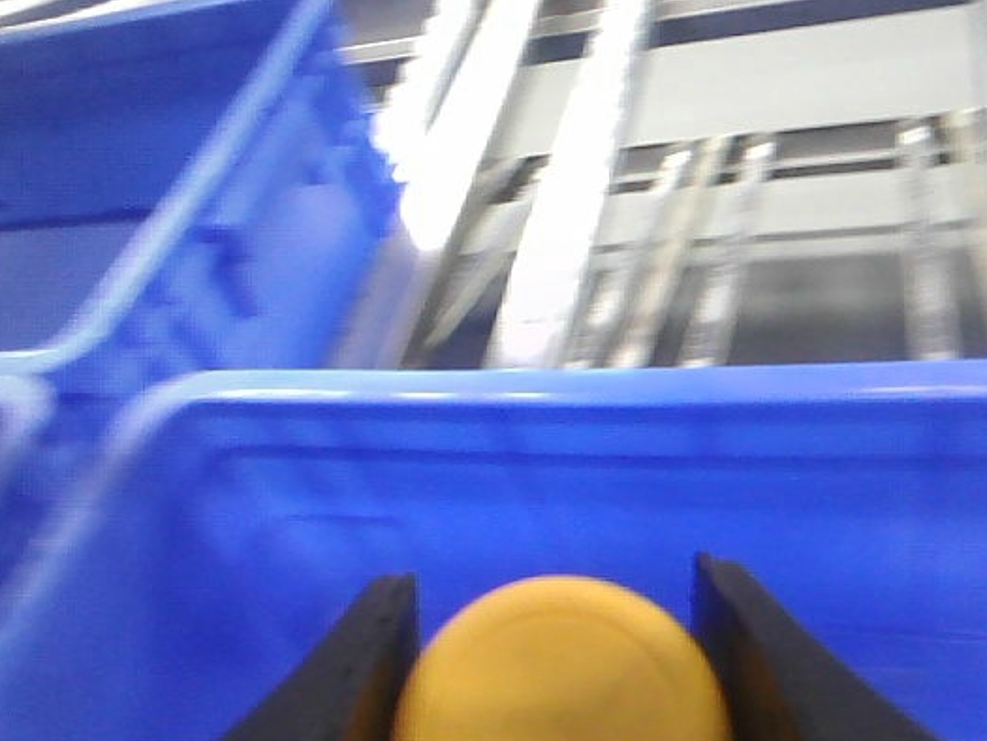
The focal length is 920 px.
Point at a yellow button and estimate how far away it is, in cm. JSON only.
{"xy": [563, 730], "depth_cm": 9.5}
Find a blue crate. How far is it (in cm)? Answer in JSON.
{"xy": [177, 245], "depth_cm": 44.7}
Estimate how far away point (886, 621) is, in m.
0.376
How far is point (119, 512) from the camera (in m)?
0.334
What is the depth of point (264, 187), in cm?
50.6
